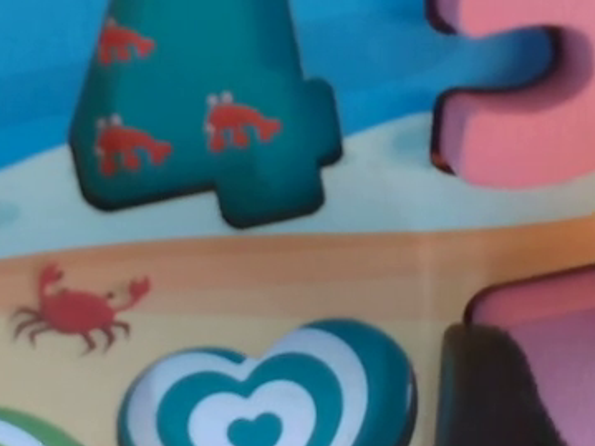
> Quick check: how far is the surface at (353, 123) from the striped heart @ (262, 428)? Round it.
4 centimetres
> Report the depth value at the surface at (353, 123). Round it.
11 centimetres
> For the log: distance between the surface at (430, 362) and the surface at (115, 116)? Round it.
5 centimetres
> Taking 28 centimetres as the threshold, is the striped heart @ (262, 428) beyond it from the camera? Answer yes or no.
no
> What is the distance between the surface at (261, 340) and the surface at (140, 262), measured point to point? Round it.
2 centimetres
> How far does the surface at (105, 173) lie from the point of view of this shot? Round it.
11 centimetres
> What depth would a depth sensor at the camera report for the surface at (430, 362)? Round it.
13 centimetres
